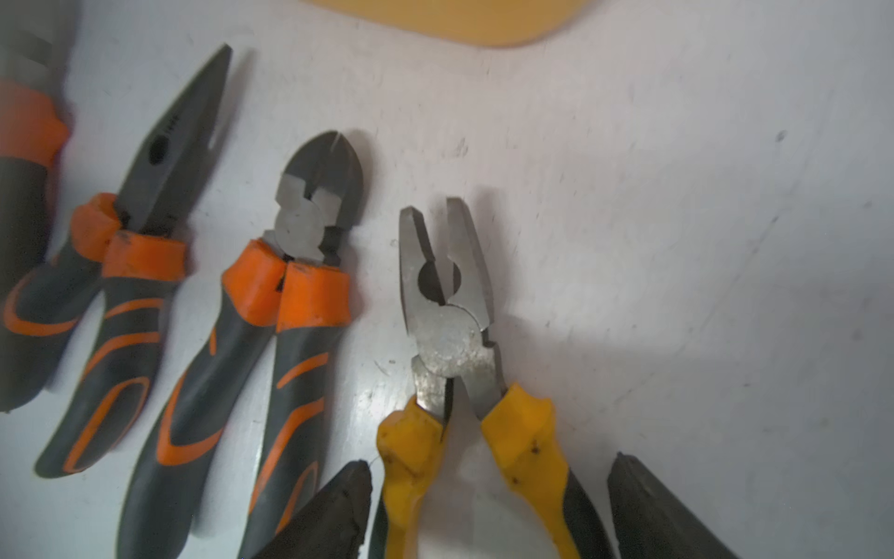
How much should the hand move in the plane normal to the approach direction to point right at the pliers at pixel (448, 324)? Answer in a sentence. The in-plane displacement from the gripper axis to the pliers at pixel (448, 324) amounts to 0.9 centimeters to the left and 3.6 centimeters up.
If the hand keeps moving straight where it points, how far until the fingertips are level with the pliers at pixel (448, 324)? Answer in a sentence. For the fingertips to be even with the pliers at pixel (448, 324), the arm must advance 1.8 centimeters.
